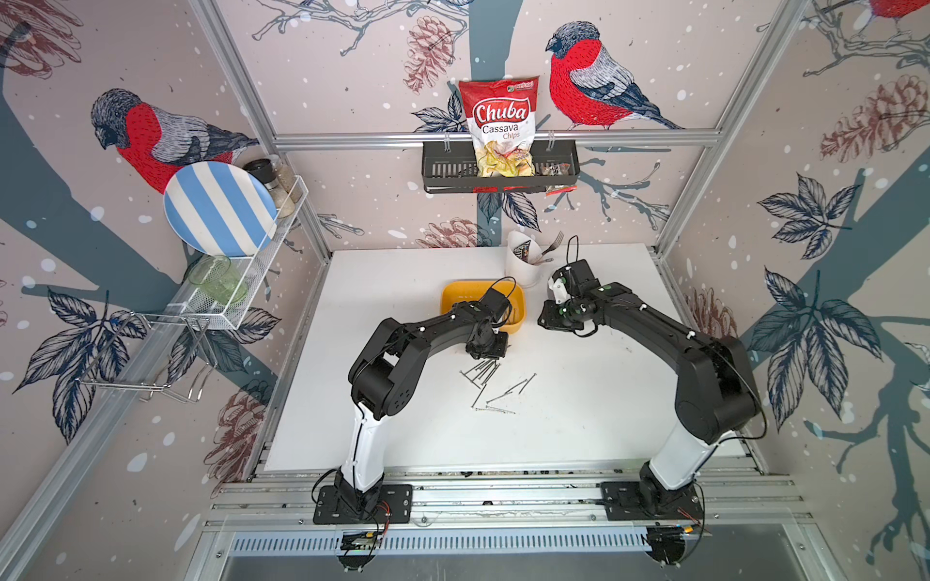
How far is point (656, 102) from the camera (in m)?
0.91
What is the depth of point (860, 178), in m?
0.62
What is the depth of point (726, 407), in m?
0.47
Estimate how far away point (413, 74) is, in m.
0.86
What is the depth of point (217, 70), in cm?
77.7
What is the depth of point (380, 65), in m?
0.84
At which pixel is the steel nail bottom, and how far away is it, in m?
(476, 408), 0.885 m
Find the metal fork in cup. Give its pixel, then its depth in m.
(558, 242), 1.063 m
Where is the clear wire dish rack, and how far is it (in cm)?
(170, 352), 67.3 cm
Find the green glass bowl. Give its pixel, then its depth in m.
(215, 275), 0.720 m
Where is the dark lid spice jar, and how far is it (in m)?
(269, 170), 0.806 m
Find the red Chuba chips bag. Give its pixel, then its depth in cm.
(502, 113), 81.5 cm
